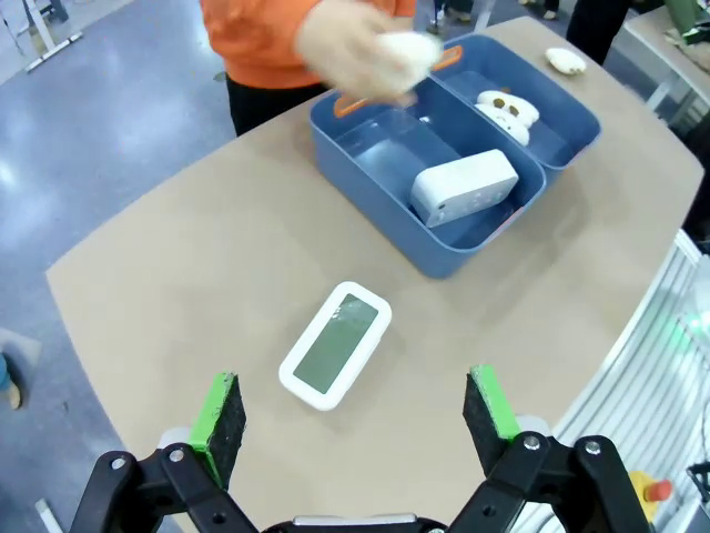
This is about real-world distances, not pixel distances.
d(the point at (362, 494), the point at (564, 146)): 62.6 cm
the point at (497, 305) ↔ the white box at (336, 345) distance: 22.1 cm
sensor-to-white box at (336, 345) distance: 41.5 cm
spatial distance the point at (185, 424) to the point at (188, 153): 155.6 cm
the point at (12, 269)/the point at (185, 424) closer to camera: the point at (185, 424)
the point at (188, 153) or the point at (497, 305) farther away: the point at (188, 153)
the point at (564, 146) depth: 61.5 cm
